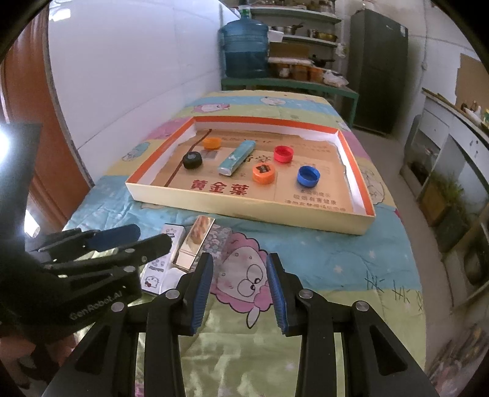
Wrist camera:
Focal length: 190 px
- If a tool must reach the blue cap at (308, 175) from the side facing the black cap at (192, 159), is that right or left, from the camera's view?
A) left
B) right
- A) left
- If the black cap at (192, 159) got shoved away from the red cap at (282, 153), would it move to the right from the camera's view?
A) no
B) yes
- A) no
